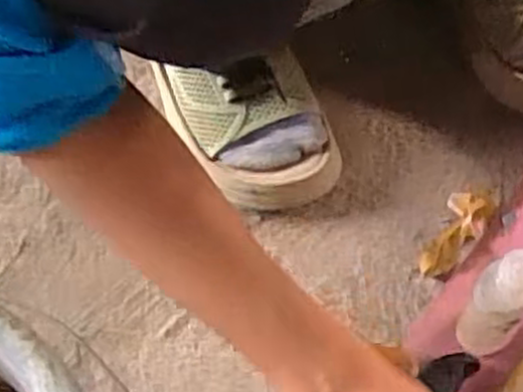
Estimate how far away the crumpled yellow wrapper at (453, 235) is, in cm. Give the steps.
Opposite edges: (481, 190), (432, 279)
Actual span ≈ 7.2 cm
Span in the image = √((481 − 432)² + (279 − 190)²) = 102 px
Focal length ≈ 770 px
Distance from the camera = focal length × actual span / span in the image = 770 × 7.2 / 102 = 54.4 cm
